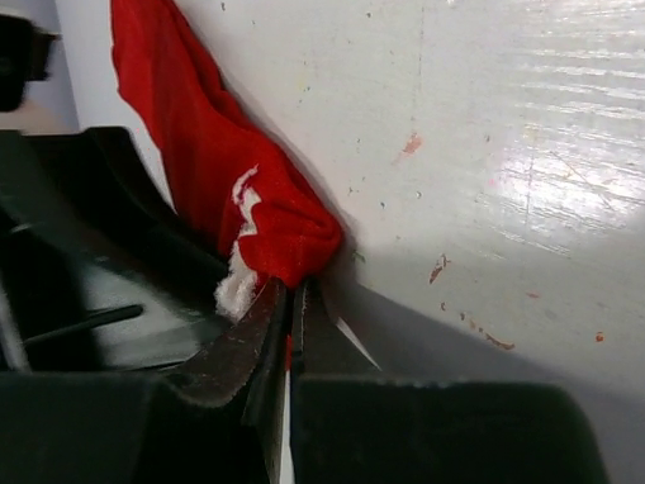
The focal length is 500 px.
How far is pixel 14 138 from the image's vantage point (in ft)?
0.582

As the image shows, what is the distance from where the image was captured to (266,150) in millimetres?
154

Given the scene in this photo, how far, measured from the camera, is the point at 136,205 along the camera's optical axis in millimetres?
193

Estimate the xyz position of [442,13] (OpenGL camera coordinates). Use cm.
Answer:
(2.2, 4.2, -9.0)

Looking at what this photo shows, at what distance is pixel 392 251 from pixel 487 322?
1.16 inches

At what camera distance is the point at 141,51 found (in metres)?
0.229

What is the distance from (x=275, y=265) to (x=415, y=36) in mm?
72

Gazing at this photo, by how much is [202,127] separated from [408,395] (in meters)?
0.163

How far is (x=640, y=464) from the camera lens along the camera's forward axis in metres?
0.078

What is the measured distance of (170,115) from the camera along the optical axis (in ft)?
0.682

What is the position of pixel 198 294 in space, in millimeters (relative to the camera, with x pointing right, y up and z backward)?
(-41, -17, -162)

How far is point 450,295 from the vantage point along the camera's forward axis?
0.106 metres

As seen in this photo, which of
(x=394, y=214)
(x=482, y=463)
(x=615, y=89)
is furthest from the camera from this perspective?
(x=394, y=214)

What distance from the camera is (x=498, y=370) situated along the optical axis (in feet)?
0.324

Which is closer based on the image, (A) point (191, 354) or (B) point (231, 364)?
(B) point (231, 364)

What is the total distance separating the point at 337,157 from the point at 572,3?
2.72 inches

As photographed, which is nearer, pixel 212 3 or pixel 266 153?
pixel 266 153

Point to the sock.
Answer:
(214, 167)
